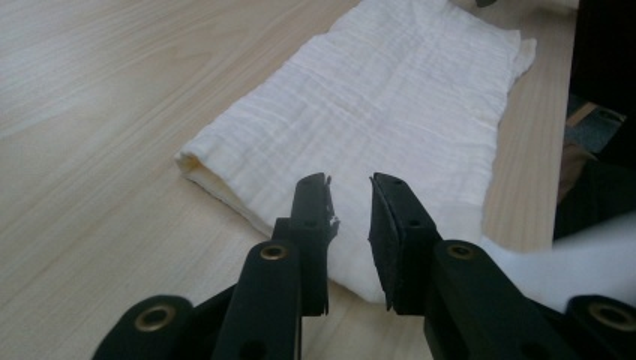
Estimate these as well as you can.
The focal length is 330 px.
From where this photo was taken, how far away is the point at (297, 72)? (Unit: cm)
21.7 centimeters

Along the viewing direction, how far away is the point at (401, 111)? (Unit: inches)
8.3 inches

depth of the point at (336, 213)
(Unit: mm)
163 millimeters

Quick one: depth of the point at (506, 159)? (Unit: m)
0.208 meters

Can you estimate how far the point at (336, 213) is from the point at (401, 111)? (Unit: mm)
90 millimeters

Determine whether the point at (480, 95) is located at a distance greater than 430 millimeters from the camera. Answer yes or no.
no

